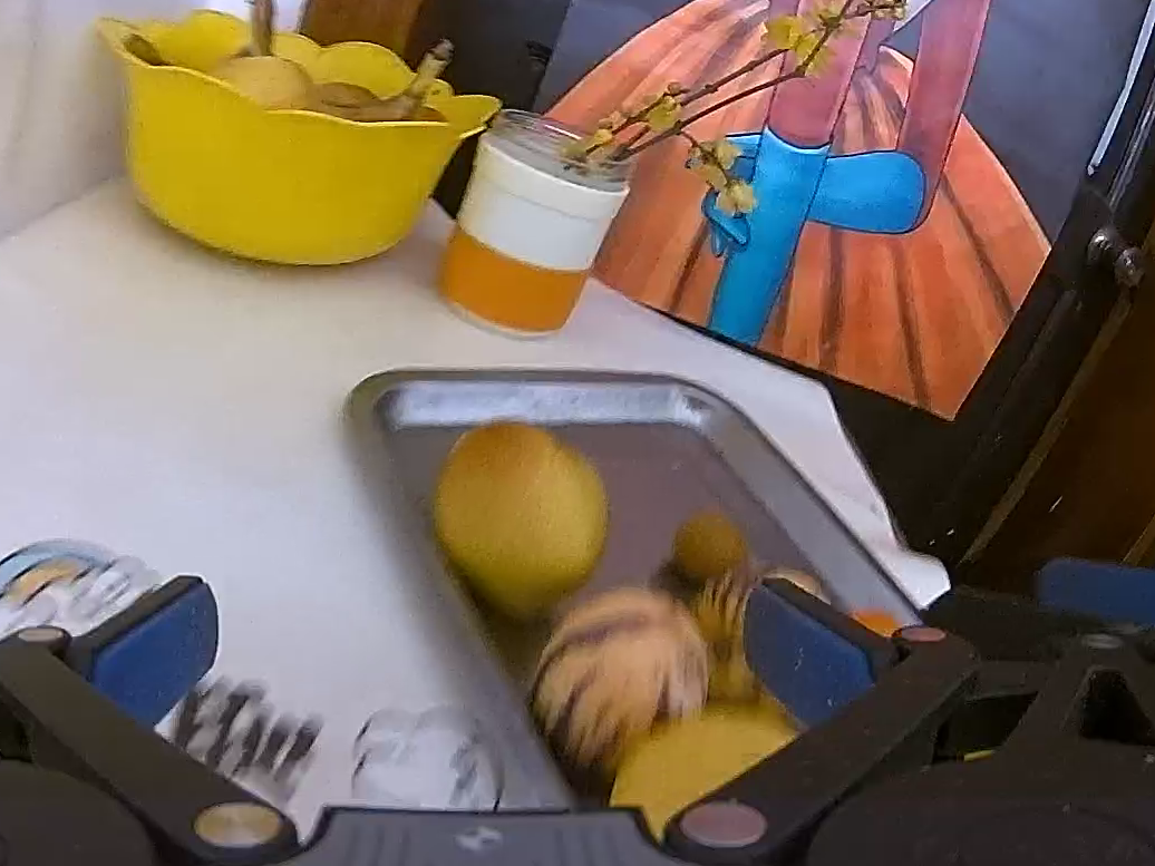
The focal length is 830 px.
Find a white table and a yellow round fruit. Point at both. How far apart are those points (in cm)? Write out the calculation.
White table: pixel (28, 415), depth ~ 25.6 cm
Yellow round fruit: pixel (522, 512), depth ~ 24.1 cm
Offset across the image ~ 17.1 cm
Depth offset = 25.6 - 24.1 = 1.5 cm
Total distance = sqrt(offset across the image**2 + depth offset**2) = sqrt(17.1**2 + 1.5**2) = 17.2 cm
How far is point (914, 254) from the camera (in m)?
0.770
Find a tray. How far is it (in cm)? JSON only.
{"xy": [652, 427], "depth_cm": 38.8}
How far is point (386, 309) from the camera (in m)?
0.418
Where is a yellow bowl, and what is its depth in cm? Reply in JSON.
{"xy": [285, 169], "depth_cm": 35.6}
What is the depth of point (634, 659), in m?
0.200
